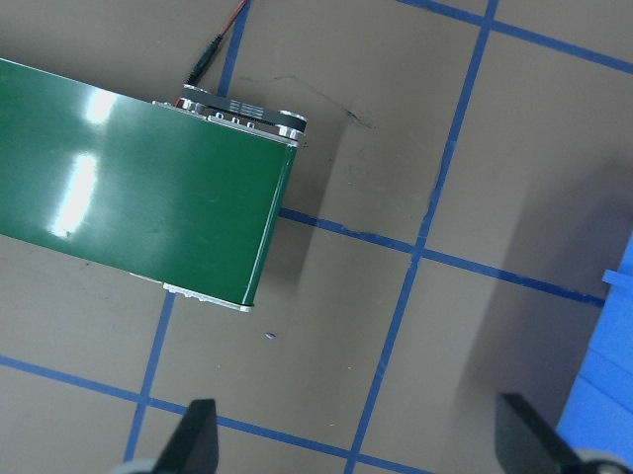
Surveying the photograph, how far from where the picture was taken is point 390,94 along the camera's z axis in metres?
0.466

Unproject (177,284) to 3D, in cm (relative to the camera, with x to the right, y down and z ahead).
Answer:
(-13.0, 4.4, 41.6)

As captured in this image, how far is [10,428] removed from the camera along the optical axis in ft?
1.657

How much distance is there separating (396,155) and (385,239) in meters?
0.088

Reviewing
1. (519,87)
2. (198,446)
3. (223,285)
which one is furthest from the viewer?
(519,87)

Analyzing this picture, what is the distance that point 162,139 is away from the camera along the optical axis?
400 mm

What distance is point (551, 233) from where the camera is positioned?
0.484 metres

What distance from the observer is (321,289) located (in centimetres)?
48.9

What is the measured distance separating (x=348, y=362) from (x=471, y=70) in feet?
1.091

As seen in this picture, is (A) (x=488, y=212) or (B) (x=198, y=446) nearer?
(B) (x=198, y=446)

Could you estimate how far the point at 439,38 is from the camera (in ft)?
1.511

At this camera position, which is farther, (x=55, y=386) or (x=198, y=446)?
(x=55, y=386)

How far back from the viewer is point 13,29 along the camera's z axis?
0.455 meters

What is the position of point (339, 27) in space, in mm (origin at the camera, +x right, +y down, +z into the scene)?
(19, -210, 458)

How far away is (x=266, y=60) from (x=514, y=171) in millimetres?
280

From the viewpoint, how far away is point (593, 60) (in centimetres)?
46.4

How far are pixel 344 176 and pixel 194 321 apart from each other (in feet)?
0.733

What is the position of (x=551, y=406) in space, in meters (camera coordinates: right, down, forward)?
(0.256, 0.189, 0.506)

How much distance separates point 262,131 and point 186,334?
0.238 meters

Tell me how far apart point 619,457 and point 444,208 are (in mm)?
275

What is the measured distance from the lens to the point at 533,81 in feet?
1.529

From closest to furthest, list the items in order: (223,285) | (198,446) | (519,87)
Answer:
1. (198,446)
2. (223,285)
3. (519,87)
